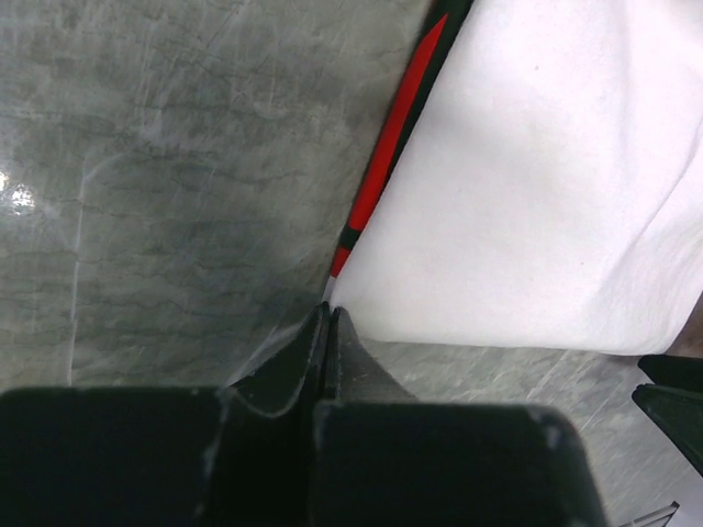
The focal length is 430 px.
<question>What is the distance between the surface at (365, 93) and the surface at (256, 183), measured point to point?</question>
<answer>~4.2 centimeters</answer>
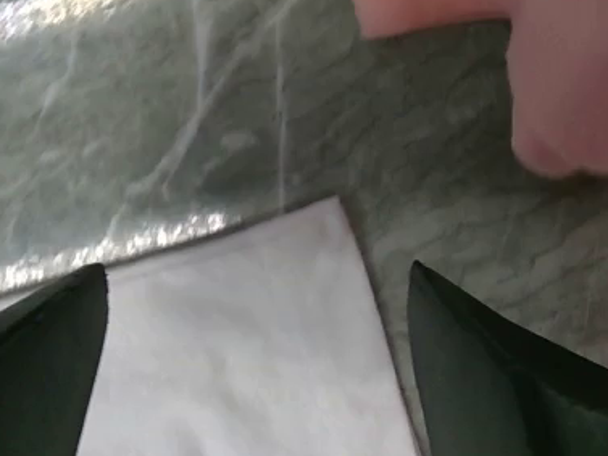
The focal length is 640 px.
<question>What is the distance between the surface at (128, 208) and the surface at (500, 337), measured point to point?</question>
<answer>~11.1 centimeters</answer>
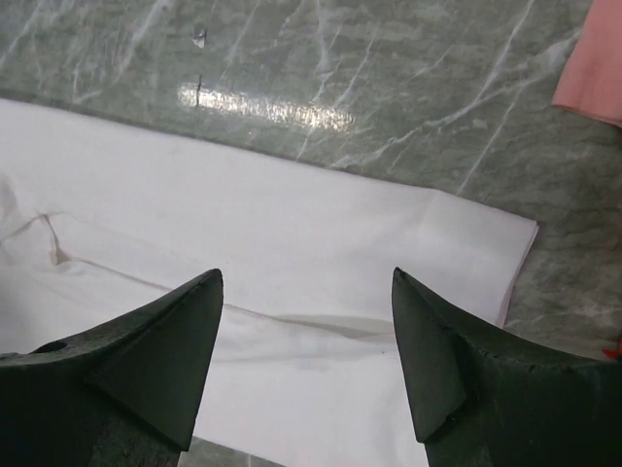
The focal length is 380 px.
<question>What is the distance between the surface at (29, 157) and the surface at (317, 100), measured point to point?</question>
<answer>~25.7 centimeters</answer>
